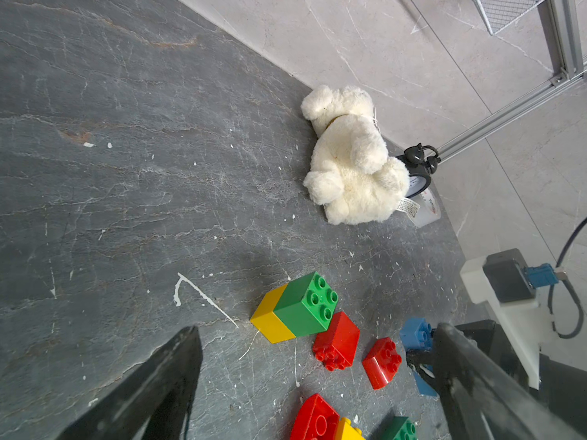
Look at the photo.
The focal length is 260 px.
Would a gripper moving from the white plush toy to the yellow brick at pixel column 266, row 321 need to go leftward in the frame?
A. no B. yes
B
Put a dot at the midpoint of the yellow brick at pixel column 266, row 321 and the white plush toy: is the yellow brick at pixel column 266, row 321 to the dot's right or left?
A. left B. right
A
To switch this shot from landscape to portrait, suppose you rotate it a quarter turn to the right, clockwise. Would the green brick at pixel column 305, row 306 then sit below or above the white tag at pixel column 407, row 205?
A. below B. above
B
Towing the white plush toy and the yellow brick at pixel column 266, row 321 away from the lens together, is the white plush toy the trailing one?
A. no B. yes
A
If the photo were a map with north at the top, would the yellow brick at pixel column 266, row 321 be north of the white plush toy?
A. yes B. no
B
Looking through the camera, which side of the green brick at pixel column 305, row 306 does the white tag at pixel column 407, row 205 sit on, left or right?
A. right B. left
A
